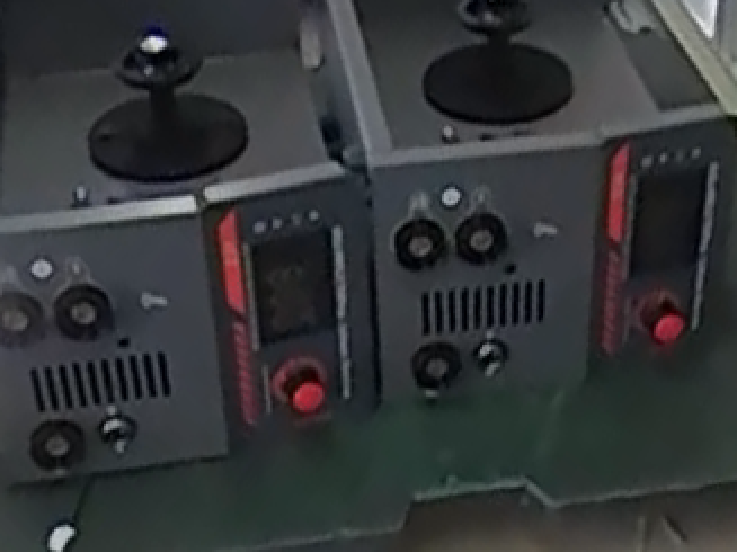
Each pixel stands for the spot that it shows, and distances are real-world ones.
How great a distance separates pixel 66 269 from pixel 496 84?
367 millimetres

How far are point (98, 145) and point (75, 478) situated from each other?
235 mm

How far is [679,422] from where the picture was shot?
92.0 centimetres

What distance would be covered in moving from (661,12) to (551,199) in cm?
52.1

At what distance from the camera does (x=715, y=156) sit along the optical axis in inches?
34.83

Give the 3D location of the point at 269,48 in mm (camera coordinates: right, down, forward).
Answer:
(-70, -162, 1117)

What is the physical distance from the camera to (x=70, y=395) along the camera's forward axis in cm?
88.3

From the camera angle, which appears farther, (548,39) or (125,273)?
(548,39)

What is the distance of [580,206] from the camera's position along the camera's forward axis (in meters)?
0.892

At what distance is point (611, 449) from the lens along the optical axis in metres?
0.928

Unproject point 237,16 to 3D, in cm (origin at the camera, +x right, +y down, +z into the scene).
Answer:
(-9.3, -18.5, 111.7)

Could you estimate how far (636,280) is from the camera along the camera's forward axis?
0.932 m

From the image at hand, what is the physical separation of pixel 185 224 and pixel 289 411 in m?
0.140

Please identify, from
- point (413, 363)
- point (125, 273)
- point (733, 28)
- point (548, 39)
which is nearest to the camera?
point (125, 273)

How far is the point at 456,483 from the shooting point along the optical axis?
2.956 feet

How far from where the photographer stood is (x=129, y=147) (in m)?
1.010

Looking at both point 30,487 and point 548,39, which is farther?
point 548,39

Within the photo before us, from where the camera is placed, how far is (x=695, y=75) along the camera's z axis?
1.295m

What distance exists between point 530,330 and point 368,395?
0.107 m

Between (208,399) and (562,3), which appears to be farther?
(562,3)

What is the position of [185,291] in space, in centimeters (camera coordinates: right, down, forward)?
(-10.1, 0.9, 86.0)

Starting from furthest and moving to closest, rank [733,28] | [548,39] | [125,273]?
[733,28] → [548,39] → [125,273]

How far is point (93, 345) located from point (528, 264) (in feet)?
0.835
